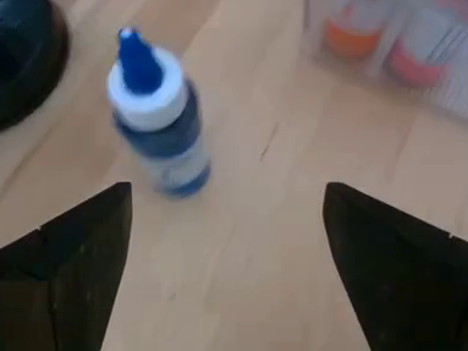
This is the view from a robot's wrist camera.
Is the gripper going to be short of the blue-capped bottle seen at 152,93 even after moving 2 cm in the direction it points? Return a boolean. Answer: True
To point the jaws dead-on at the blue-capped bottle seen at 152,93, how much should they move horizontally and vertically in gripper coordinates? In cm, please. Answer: 2 cm left and 2 cm up
